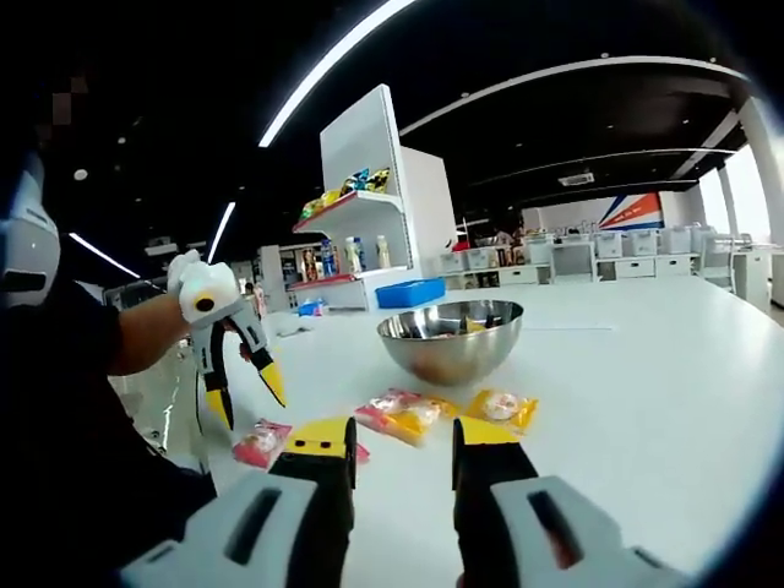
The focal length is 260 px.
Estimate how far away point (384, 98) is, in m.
1.227
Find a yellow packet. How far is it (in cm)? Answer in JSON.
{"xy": [499, 407], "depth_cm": 22.8}
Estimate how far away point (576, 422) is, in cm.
18.6
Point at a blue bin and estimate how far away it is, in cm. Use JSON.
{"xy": [404, 294], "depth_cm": 102.1}
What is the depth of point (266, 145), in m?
2.271
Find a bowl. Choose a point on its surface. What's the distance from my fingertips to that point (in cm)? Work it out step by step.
Where the fingertips would meet: at (424, 400), depth: about 12.8 cm
Bowl: at (450, 343), depth: about 25.7 cm
Forward = object depth - fingertip depth = 25.7 - 12.8 = 12.9 cm
Right of the fingertips: about 3.6 cm
Down from the fingertips: about -0.6 cm
Straight-line distance = sqrt(forward^2 + right^2 + down^2) = sqrt(12.9^2 + 3.6^2 + (-0.6)^2) = 13.4 cm
